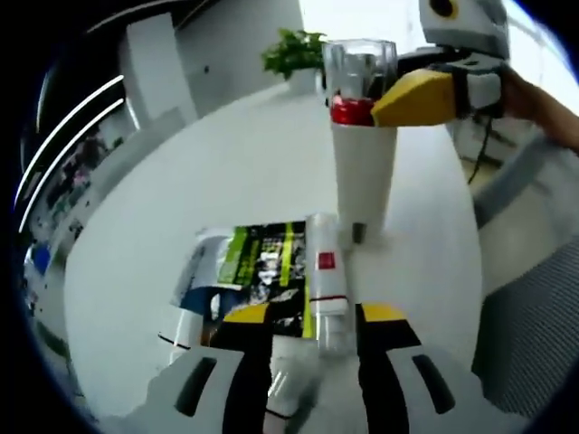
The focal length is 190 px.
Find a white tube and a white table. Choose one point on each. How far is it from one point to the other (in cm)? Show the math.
White tube: at (326, 271), depth ≈ 13.8 cm
White table: at (172, 191), depth ≈ 32.4 cm
Gap in the image plane ≈ 31.4 cm
Depth gap = 32.4 - 13.8 = 18.6 cm
Total distance = sqrt(gap in the image plane^2 + depth gap^2) = sqrt(31.4^2 + 18.6^2) = 36.5 cm
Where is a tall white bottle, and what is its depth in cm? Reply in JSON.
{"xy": [363, 176], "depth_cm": 11.0}
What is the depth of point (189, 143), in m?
0.541
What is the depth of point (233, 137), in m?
0.454
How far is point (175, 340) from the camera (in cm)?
10.7
